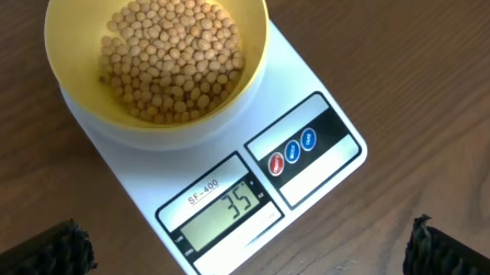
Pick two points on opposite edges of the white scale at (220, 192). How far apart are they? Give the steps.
Physical size ~ 15.1 cm
Opposite edges: (130, 196), (308, 67)
Size in the image = sqrt((308 - 130)**2 + (196 - 67)**2) = 220 px
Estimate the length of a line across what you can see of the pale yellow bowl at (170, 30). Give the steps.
Physical size ~ 11.8 cm
Opposite edges: (45, 30), (266, 30)
Size in the image = 266 - 45 = 221 px
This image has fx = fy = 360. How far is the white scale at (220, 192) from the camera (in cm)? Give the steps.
Depth = focal length * physical size / size in the image = 360 * 15.1 / 220 = 24.7 cm
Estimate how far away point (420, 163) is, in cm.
27.3
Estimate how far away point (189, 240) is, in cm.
22.9
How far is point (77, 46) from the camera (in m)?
0.20
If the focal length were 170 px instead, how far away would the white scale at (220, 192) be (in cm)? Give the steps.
Depth = focal length * physical size / size in the image = 170 * 15.1 / 220 = 11.7 cm
